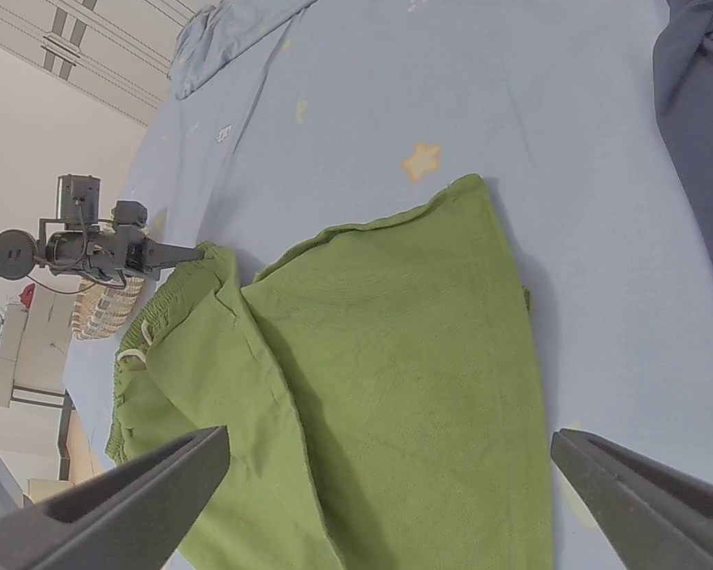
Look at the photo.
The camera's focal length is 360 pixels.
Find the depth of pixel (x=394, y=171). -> ~27.6 cm.
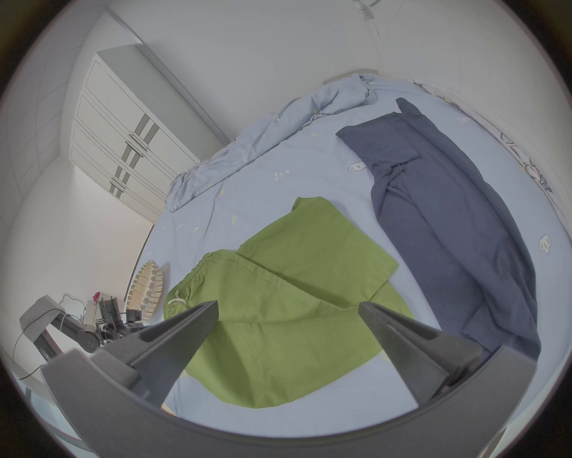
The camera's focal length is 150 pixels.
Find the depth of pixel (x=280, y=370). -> ~18.3 cm.
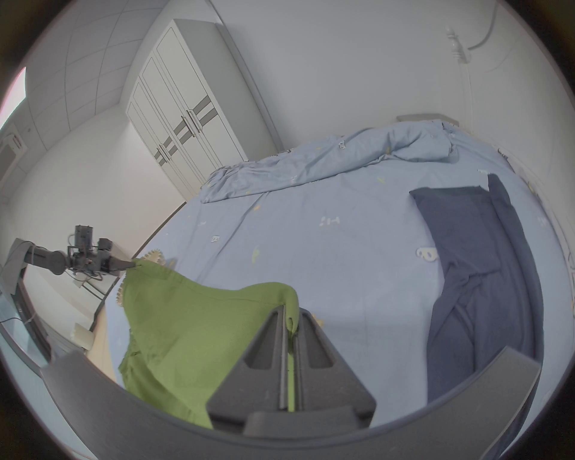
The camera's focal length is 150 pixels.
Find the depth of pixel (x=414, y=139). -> ~40.4 cm.
